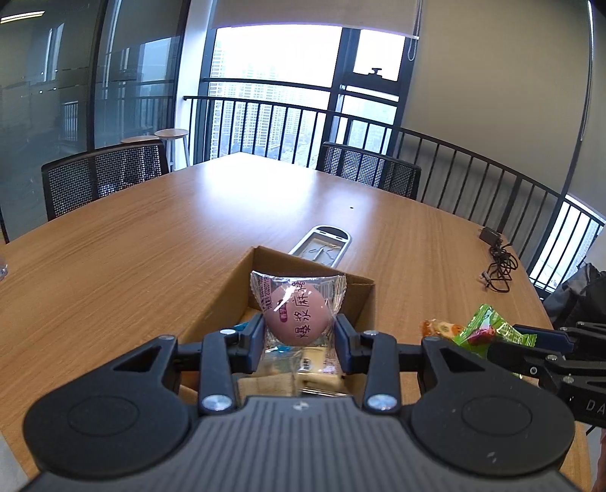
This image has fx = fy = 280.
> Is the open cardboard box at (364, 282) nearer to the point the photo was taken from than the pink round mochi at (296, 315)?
No.
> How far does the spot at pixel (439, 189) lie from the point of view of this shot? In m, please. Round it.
~1.6m.
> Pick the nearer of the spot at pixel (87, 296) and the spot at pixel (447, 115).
The spot at pixel (87, 296).
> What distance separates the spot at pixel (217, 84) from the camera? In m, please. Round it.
~2.2m.
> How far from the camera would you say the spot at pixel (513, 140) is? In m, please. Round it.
~1.3m.
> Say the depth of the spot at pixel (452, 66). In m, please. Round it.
~1.3m.
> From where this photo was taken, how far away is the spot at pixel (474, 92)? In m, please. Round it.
~1.3m.
